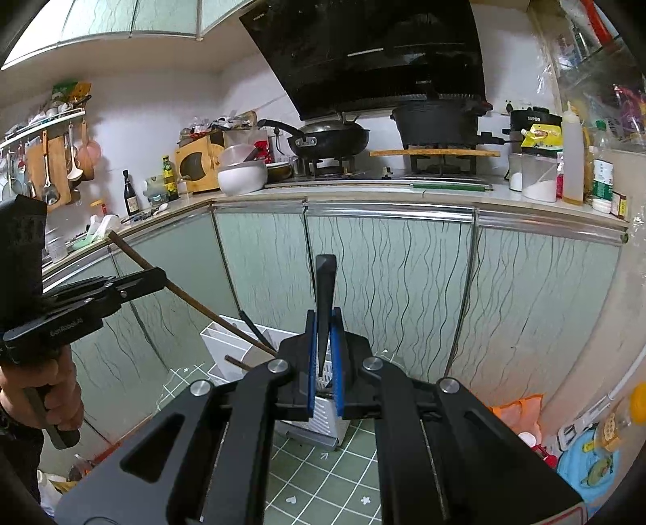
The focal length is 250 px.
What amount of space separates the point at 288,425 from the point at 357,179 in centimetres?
63.2

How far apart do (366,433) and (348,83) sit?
3.884 feet

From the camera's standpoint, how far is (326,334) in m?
0.11

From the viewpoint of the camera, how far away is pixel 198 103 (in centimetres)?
123.9

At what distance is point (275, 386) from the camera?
2.82 inches

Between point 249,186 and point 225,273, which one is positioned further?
point 225,273

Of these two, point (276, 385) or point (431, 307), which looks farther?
point (431, 307)

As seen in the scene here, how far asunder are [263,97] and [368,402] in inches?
62.35

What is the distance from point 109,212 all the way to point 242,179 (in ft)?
2.73

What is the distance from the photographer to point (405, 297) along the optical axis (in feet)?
2.05

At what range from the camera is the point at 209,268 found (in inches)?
37.26

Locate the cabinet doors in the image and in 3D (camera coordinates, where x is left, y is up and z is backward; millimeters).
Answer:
(384, 282), at (-169, -66, -644)

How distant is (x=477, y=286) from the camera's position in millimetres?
491

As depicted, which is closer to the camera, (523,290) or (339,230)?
(523,290)

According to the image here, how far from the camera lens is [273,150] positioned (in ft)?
4.37

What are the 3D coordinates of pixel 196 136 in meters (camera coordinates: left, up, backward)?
(0.644, 0.633, -1.063)

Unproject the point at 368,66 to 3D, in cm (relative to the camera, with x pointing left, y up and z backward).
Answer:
(-19.1, 76.9, -76.7)

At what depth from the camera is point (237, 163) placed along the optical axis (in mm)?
768
